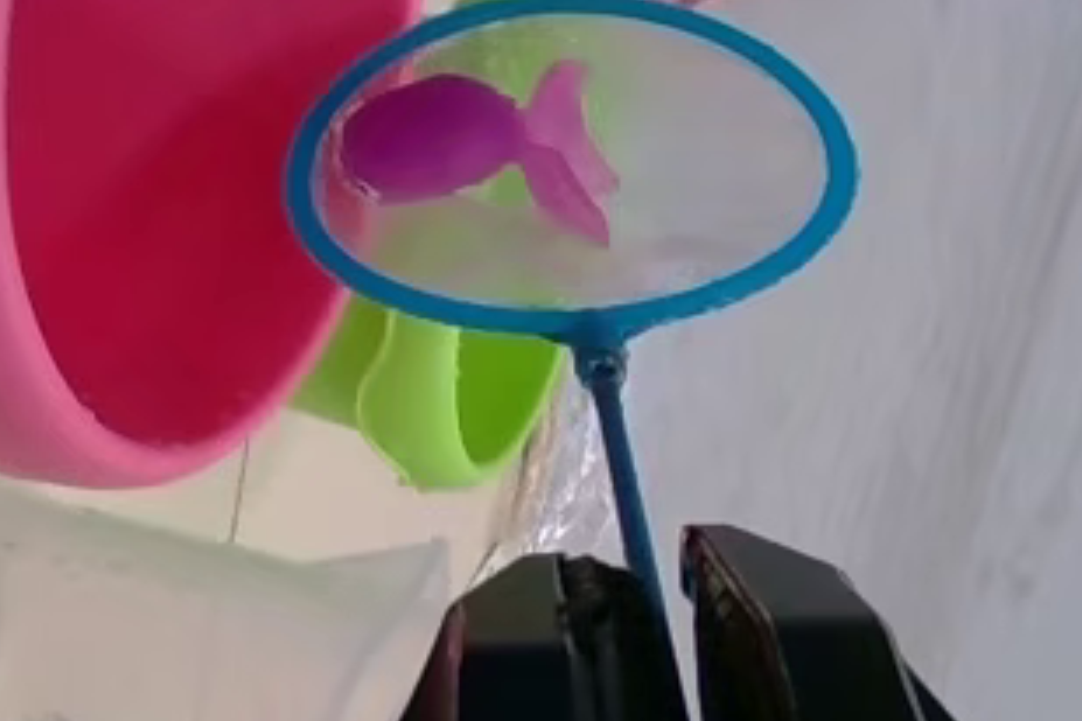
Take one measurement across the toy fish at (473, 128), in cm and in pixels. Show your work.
True size ≈ 3.4 cm
Opposite edges: (360, 106), (600, 154)
Apparent size = sqrt((600 - 360)^2 + (154 - 106)^2) = 245 px
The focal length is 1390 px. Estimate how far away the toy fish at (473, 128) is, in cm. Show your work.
Distance = focal length * true size / apparent size = 1390 * 3.4 / 245 = 19.3 cm
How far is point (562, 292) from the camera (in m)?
0.172
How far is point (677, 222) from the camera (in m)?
0.182
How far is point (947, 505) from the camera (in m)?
0.772
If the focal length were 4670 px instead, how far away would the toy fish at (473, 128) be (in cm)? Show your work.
Distance = focal length * true size / apparent size = 4670 * 3.4 / 245 = 64.8 cm
